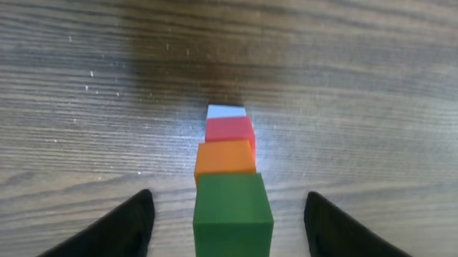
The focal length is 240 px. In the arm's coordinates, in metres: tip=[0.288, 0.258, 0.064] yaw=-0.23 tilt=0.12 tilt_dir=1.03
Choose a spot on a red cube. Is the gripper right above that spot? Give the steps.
Red cube: pixel (229, 128)
Spot straight below the gripper: (228, 202)
Gap right in the picture: about 0.001 m
Gap up in the picture: about 0.018 m
Picture right, in the arm's axes = (cos(yaw), sin(yaw)) = (cos(-0.23), sin(-0.23)) = (0.974, -0.228)
Picture up, in the arm's axes = (-sin(yaw), cos(yaw)) = (0.228, 0.974)
Move = gap right * picture right + gap up * picture up = 0.001 * (0.974, -0.228) + 0.018 * (0.228, 0.974) = (0.005, 0.017) m
Target = tip + move = (0.288, 0.258) + (0.005, 0.017) = (0.293, 0.275) m
Length of the move = sqrt(0.005^2 + 0.017^2) = 0.018 m
Lined up (within 0.02 m)? 0.018 < 0.02, so yes
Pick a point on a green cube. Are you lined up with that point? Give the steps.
Green cube: pixel (232, 210)
Spot straight below the gripper: (228, 202)
Gap right in the picture: about 0.001 m
Gap up in the picture: about 0.010 m, ignoring height (the point only appears below the landing spot because of the viewpoint)
Picture right, in the arm's axes = (cos(yaw), sin(yaw)) = (cos(-0.23), sin(-0.23)) = (0.974, -0.228)
Picture up, in the arm's axes = (-sin(yaw), cos(yaw)) = (0.228, 0.974)
Move = gap right * picture right + gap up * picture up = 0.001 * (0.974, -0.228) + 0.010 * (0.228, 0.974) = (0.003, 0.010) m
Target = tip + move = (0.288, 0.258) + (0.003, 0.010) = (0.291, 0.268) m
Length of the move = sqrt(0.003^2 + 0.010^2) = 0.010 m
Lined up (within 0.02 m)? 0.010 < 0.02, so yes
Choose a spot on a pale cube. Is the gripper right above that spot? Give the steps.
Pale cube: pixel (225, 111)
Spot straight below the gripper: (228, 202)
Gap right in the picture: about -0.001 m
Gap up in the picture: about 0.017 m
Picture right, in the arm's axes = (cos(yaw), sin(yaw)) = (cos(-0.23), sin(-0.23)) = (0.974, -0.228)
Picture up, in the arm's axes = (-sin(yaw), cos(yaw)) = (0.228, 0.974)
Move = gap right * picture right + gap up * picture up = -0.001 * (0.974, -0.228) + 0.017 * (0.228, 0.974) = (0.003, 0.017) m
Target = tip + move = (0.288, 0.258) + (0.003, 0.017) = (0.291, 0.275) m
Length of the move = sqrt(0.003^2 + 0.017^2) = 0.017 m
Lined up (within 0.02 m)? 0.017 < 0.02, so yes
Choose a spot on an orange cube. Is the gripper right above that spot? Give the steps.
Orange cube: pixel (225, 157)
Spot straight below the gripper: (228, 202)
Gap right in the picture: about -0.001 m
Gap up in the picture: about 0.015 m
Picture right, in the arm's axes = (cos(yaw), sin(yaw)) = (cos(-0.23), sin(-0.23)) = (0.974, -0.228)
Picture up, in the arm's axes = (-sin(yaw), cos(yaw)) = (0.228, 0.974)
Move = gap right * picture right + gap up * picture up = -0.001 * (0.974, -0.228) + 0.015 * (0.228, 0.974) = (0.002, 0.015) m
Target = tip + move = (0.288, 0.258) + (0.002, 0.015) = (0.290, 0.273) m
Length of the move = sqrt(0.002^2 + 0.015^2) = 0.015 m
Lined up (within 0.02 m)? 0.015 < 0.02, so yes
